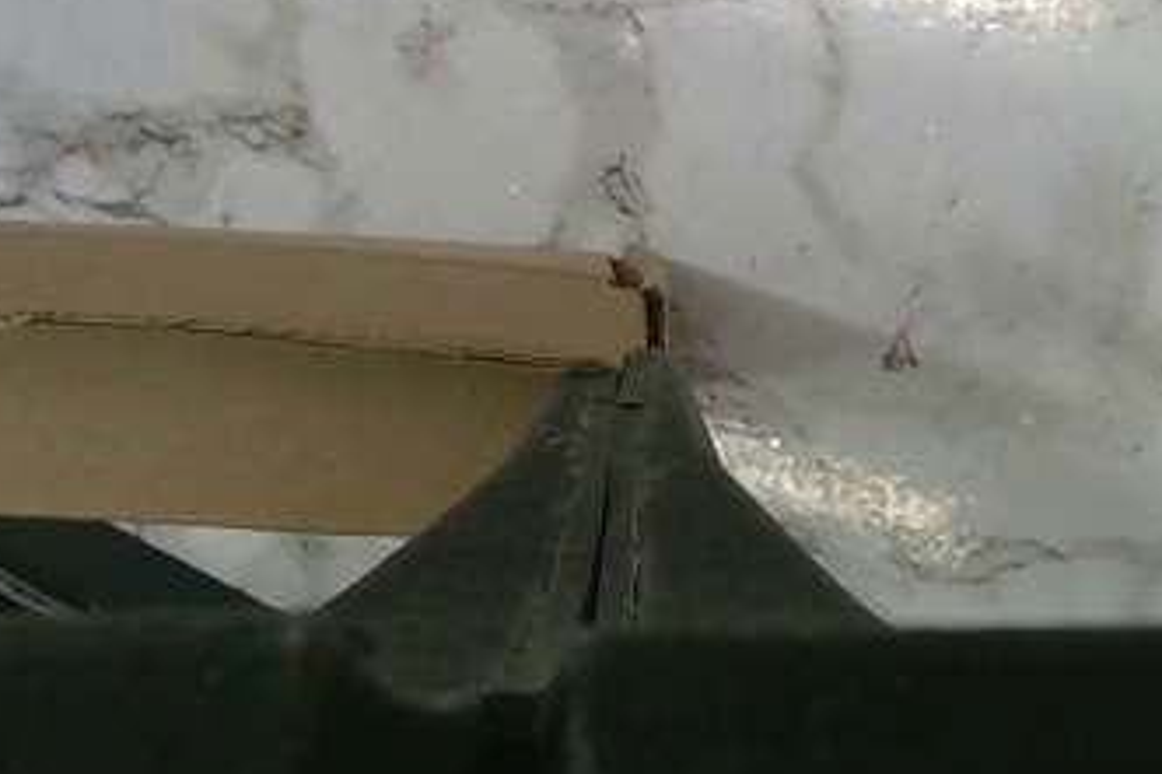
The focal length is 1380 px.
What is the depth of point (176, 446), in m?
0.161
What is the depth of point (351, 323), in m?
0.159
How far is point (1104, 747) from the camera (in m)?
0.032
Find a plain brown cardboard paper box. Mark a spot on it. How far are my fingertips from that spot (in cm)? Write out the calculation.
Where the fingertips would meet: at (625, 389), depth: about 14.9 cm
Plain brown cardboard paper box: at (302, 383), depth: about 16.0 cm
Ahead = object depth - fingertip depth = 16.0 - 14.9 = 1.1 cm
Right of the fingertips: about -3.8 cm
Down from the fingertips: about 0.1 cm
Total distance = sqrt(ahead^2 + right^2 + down^2) = sqrt(1.1^2 + (-3.8)^2 + 0.1^2) = 4.0 cm
